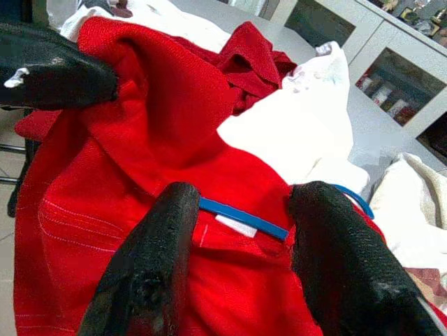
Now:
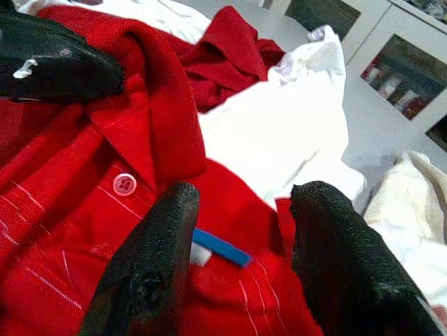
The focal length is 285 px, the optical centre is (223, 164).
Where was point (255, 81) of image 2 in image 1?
[275, 89]
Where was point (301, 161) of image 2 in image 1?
[314, 160]
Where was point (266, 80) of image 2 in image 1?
[281, 88]
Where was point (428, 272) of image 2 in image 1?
[424, 247]
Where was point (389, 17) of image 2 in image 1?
[381, 32]
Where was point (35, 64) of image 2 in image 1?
moved
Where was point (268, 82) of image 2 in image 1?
[283, 89]
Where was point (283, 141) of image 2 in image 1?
[300, 140]
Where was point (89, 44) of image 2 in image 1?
moved
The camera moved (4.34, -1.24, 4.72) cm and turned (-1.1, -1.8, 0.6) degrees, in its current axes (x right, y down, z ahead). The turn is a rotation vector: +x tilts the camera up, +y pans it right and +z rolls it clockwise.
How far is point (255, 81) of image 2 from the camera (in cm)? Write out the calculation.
In image 1: (275, 89)
Lens distortion: small
Without the rotation = (275, 89) rotated by (1.1, 1.8, -0.6) degrees = (284, 82)
Shift in x = 284 − 255 = 29 px
Pixels from centre = 284 − 223 = 61 px
Depth = (focal length × move right − pixels from centre × move ahead) ÷ shift = (285 × 4.34 − 61 × 4.72) ÷ 29 = (1236.9 − 287.92) ÷ 29 = 948.98 ÷ 29 = 32.7 cm
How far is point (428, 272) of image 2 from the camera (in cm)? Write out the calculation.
In image 1: (424, 247)
Lens distortion: small
Without the rotation = (424, 247) rotated by (1.1, 1.8, -0.6) degrees = (437, 241)
Shift in y = 241 − 272 = -31 px
Pixels from centre = 241 − 164 = 77 px
Depth = (focal length × move down − pixels from centre × move ahead) ÷ shift = (285 × (-1.24) − 77 × 4.72) ÷ (-31) = (-353.4 − 363.44) ÷ (-31) = -716.84 ÷ (-31) = 23.1 cm
